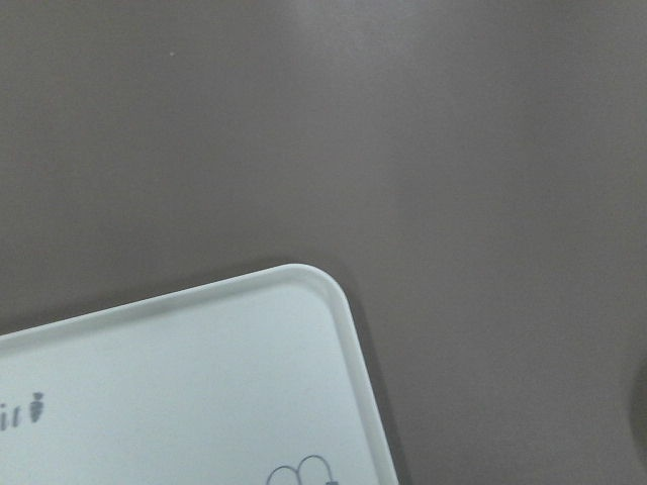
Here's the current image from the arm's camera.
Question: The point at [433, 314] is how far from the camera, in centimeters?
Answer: approx. 32.6 cm

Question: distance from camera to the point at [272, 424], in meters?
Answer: approx. 0.296 m

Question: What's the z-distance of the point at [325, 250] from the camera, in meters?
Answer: approx. 0.316 m

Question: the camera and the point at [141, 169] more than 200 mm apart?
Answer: yes

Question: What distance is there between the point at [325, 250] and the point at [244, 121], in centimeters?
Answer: approx. 10.2 cm

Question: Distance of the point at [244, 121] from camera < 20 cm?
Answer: no

